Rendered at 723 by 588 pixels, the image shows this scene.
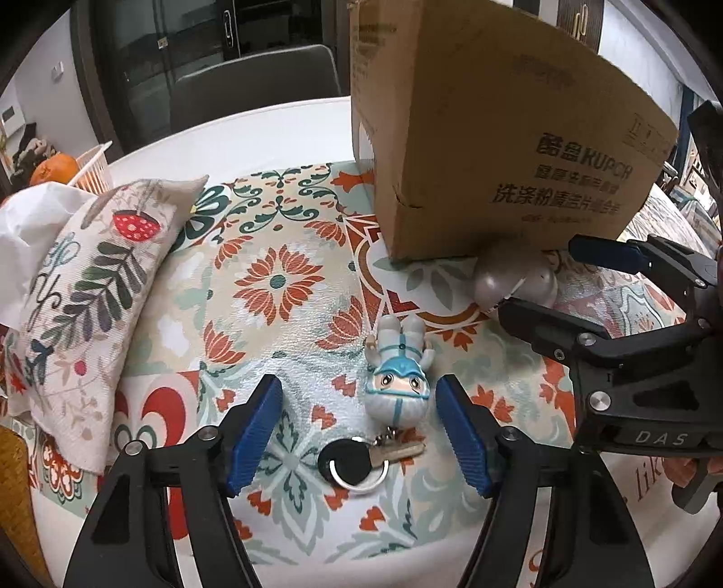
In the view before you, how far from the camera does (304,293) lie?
150 millimetres

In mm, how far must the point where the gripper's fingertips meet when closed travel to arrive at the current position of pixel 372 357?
21

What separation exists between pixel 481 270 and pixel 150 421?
19.3 cm

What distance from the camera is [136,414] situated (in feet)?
0.35

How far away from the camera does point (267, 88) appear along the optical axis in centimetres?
39.7

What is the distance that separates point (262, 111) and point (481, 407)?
51.2cm

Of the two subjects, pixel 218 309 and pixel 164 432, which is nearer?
pixel 164 432

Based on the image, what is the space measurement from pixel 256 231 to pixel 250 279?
44 millimetres

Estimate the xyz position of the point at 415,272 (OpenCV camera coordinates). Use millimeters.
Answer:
(33, -20, 159)

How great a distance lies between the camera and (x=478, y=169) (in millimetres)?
108

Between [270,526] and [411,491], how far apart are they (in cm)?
6.2

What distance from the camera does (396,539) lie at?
8.4 cm

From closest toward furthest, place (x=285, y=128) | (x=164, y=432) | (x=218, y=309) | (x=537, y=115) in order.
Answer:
(x=537, y=115) < (x=164, y=432) < (x=218, y=309) < (x=285, y=128)

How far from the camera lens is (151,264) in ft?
0.45

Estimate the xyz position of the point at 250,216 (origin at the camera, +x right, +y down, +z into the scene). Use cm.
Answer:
(-8.2, -6.9, 19.2)

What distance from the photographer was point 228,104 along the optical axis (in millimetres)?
398

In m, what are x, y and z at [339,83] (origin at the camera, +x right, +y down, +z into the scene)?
(-0.038, -0.445, 0.419)

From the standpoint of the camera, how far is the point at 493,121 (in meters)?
0.09

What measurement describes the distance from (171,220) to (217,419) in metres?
0.14

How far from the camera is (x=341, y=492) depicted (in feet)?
0.32

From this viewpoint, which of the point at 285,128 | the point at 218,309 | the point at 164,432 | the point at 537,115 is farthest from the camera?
the point at 285,128

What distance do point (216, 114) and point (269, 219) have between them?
17.54 inches

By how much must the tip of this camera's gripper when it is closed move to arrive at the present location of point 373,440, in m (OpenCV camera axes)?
(0.006, 0.021, -0.022)

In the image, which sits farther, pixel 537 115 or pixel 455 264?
pixel 455 264

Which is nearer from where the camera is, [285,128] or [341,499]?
[341,499]

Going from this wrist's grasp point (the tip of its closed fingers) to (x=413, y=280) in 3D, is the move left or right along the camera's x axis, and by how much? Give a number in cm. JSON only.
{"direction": "right", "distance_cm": 3.2}

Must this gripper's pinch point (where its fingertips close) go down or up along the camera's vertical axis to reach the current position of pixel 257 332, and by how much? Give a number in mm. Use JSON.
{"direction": "up", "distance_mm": 22}
